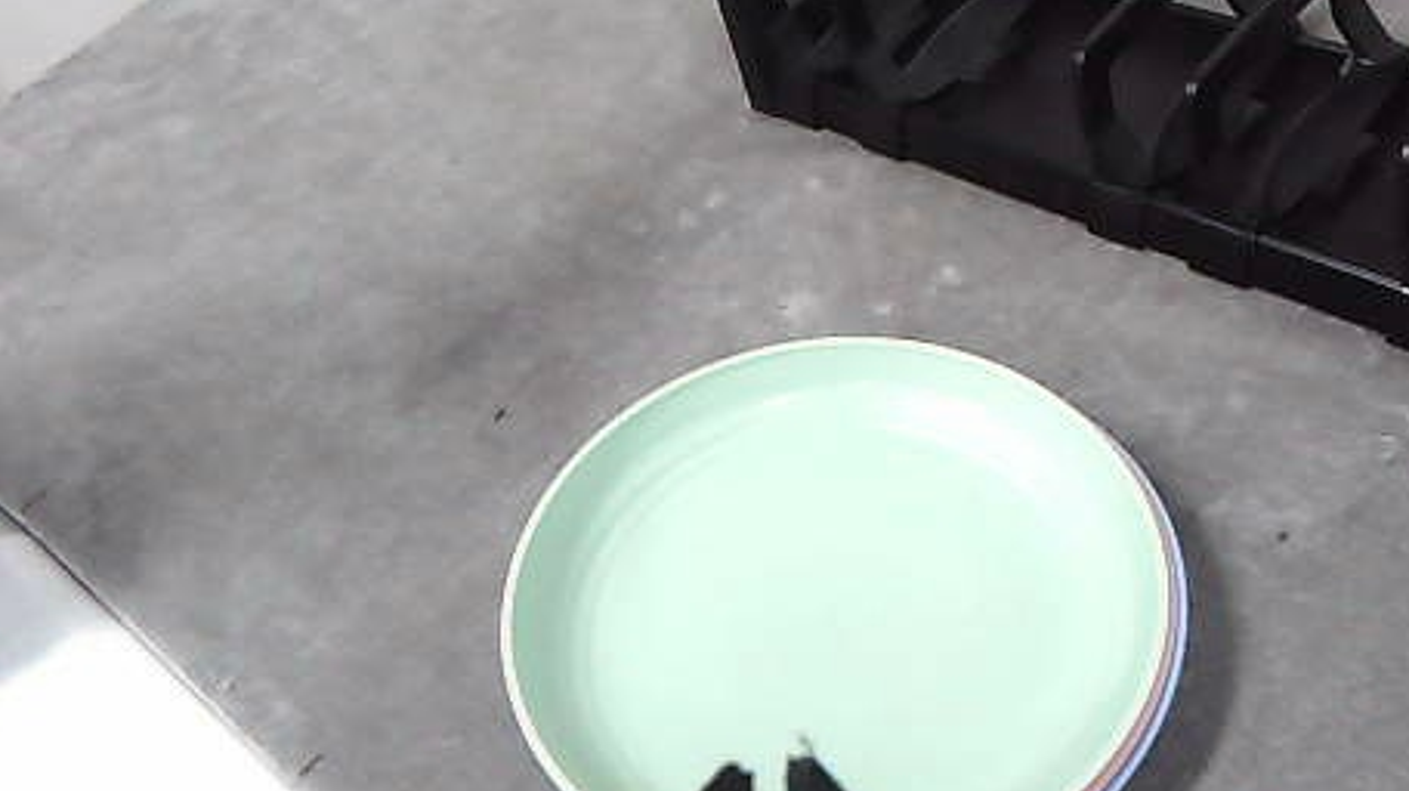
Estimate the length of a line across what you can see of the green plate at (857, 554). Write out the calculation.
True span ≈ 20.7 cm
Opposite edges: (501, 636), (1180, 604)
Span in pixels = √((1180 - 501)² + (636 - 604)²) = 680 px
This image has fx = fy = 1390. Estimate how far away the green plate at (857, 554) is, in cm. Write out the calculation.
Distance = focal length × true span / span in pixels = 1390 × 20.7 / 680 = 42.3 cm
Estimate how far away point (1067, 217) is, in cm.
54.3
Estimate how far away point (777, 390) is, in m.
0.488
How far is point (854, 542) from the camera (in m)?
0.463
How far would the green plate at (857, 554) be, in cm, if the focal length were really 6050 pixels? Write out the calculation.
Distance = focal length × true span / span in pixels = 6050 × 20.7 / 680 = 184.2 cm
